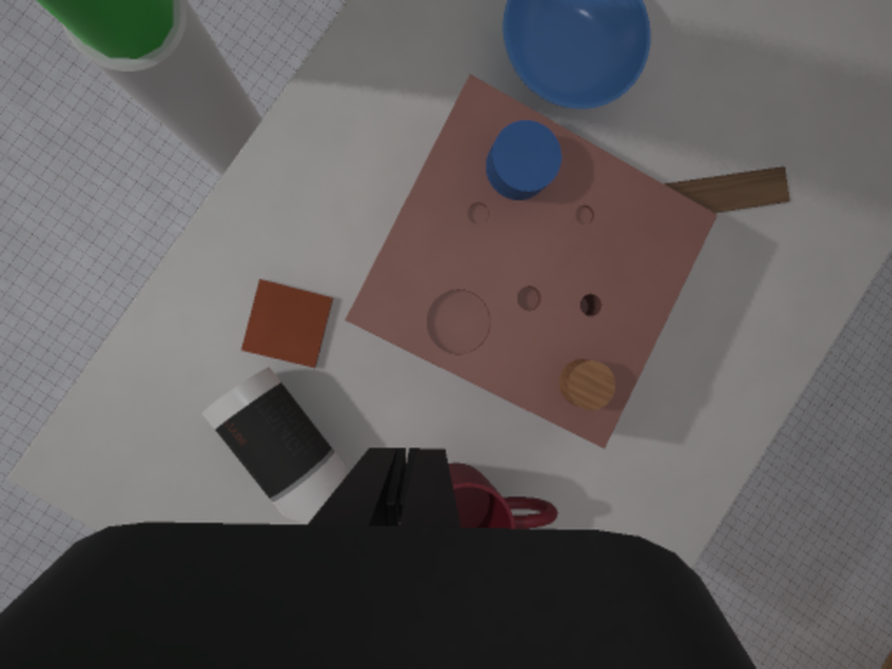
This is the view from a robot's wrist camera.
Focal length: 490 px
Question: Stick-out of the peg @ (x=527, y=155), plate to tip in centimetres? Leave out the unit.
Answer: 2

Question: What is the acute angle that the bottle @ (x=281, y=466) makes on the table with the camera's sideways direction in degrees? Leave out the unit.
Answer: 54

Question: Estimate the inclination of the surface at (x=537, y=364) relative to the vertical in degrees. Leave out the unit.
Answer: 90

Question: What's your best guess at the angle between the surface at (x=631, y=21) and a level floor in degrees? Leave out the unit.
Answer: 56

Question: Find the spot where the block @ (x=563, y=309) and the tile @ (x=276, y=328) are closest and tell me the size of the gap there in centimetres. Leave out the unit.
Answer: 2

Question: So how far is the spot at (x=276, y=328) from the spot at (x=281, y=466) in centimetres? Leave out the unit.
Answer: 11

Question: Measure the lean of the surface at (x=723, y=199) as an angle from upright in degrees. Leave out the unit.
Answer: 90

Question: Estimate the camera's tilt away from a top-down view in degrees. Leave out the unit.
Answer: 6

